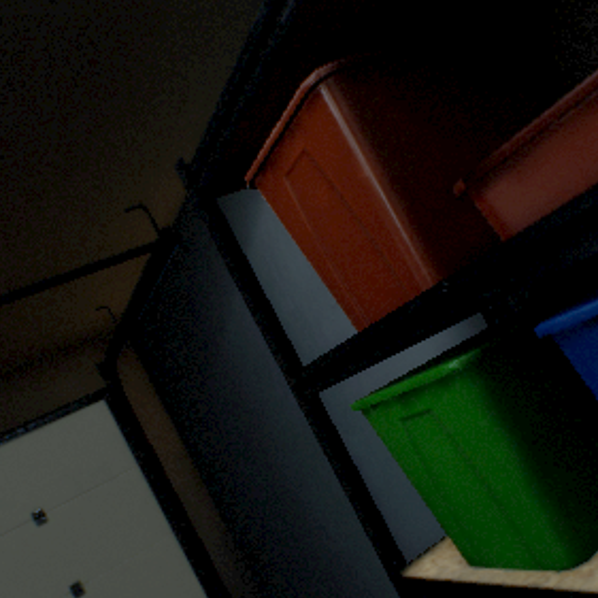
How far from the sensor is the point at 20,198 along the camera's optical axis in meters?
2.37

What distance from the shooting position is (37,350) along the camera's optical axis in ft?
14.2

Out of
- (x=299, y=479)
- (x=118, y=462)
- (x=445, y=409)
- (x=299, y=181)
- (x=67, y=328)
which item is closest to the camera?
(x=445, y=409)

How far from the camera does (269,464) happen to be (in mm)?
3529

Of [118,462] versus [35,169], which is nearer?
[35,169]

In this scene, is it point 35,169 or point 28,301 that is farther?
point 28,301

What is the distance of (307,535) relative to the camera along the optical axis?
3457 millimetres

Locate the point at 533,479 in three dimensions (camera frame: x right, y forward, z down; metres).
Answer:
(0.35, 0.97, 0.27)

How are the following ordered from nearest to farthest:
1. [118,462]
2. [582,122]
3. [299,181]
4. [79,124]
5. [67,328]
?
[582,122]
[299,181]
[79,124]
[67,328]
[118,462]

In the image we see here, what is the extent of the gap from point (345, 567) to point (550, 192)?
9.13ft

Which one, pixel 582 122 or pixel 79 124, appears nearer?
pixel 582 122

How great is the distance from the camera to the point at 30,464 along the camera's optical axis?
14.4ft

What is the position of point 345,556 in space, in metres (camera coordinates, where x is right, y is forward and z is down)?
(0.23, 3.14, 1.24)

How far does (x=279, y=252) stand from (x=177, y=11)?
0.95 m

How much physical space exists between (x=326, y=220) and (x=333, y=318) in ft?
4.11

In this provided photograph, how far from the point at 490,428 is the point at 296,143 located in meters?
0.56

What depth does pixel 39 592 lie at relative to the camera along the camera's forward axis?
4154 mm

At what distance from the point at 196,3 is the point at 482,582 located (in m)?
1.55

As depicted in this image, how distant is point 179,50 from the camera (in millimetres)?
2013

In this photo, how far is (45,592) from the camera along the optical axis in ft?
13.7

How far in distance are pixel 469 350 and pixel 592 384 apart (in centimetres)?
27

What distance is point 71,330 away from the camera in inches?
169

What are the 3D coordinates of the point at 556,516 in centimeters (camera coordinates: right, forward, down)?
(39, 97, 33)
